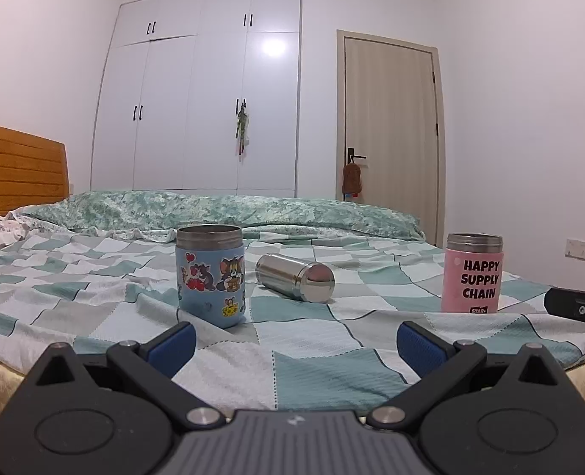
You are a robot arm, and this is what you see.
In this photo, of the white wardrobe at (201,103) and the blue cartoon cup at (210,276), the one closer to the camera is the blue cartoon cup.
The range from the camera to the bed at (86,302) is 15 inches.
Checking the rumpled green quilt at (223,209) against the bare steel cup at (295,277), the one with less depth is the bare steel cup.
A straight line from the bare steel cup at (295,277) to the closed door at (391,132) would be 89 inches long.
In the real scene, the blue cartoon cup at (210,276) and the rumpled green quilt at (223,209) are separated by 37 inches, point to point.
